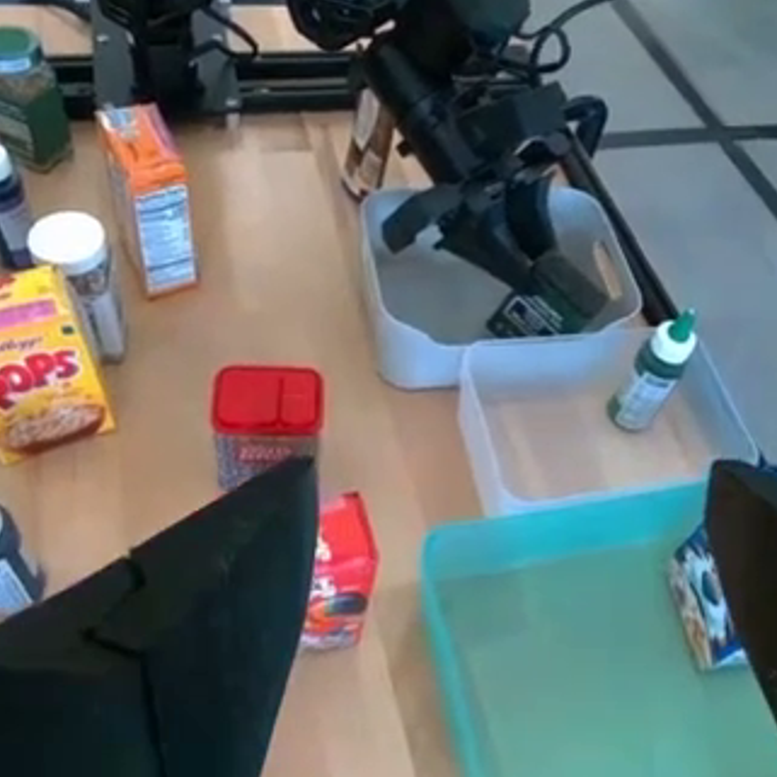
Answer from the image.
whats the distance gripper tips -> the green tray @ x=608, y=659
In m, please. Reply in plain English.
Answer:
Right now, the green tray @ x=608, y=659 is 0.430m from the gripper tips.
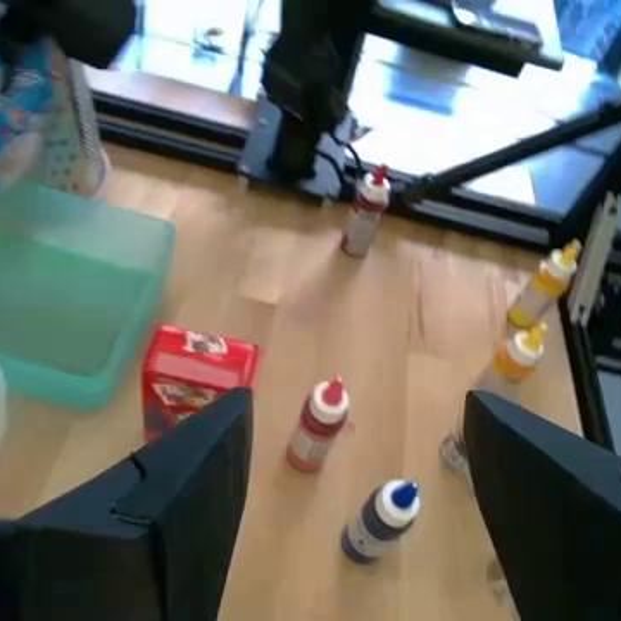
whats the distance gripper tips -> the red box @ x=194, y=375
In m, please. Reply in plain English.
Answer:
Right now, the red box @ x=194, y=375 is 0.274m from the gripper tips.
